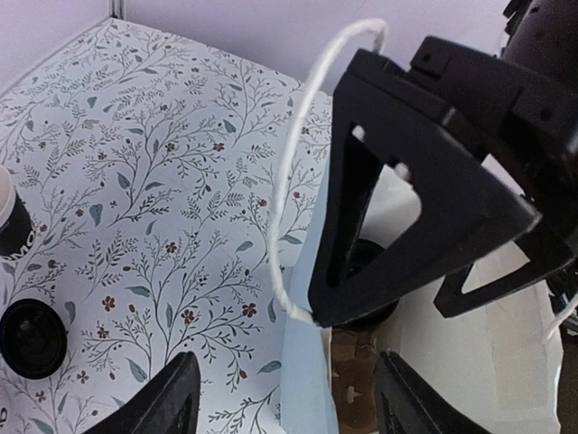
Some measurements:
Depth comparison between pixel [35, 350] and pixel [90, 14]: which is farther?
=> pixel [90, 14]
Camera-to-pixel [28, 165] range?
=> 34.6 centimetres
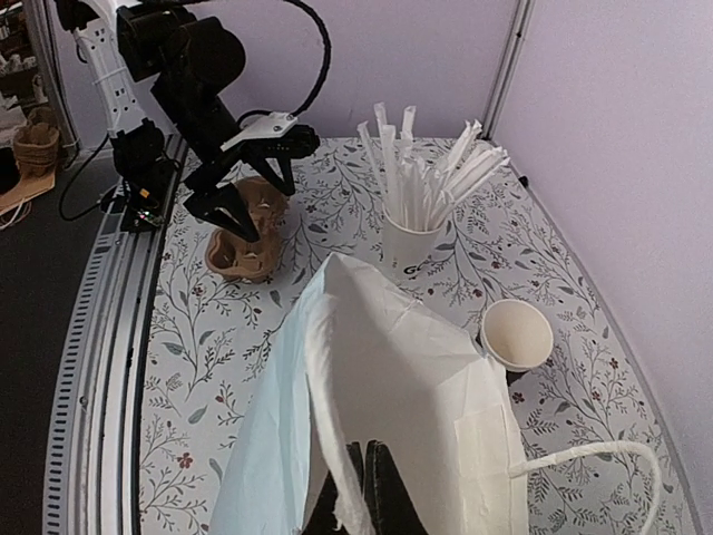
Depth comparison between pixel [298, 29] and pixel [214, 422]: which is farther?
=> pixel [298, 29]
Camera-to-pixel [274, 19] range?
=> 62.2 centimetres
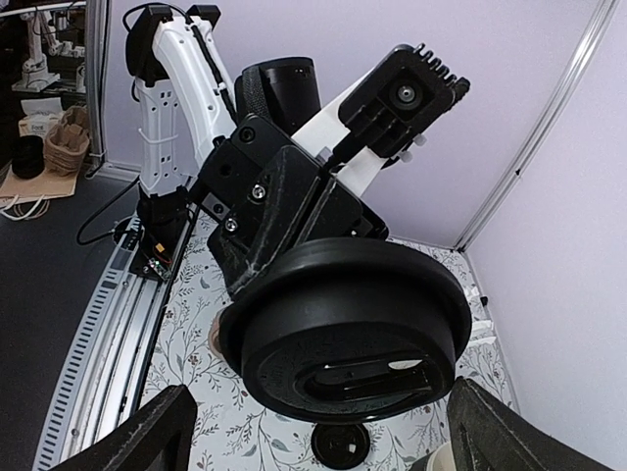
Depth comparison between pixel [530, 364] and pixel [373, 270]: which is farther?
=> pixel [530, 364]
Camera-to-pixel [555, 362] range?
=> 51.4 centimetres
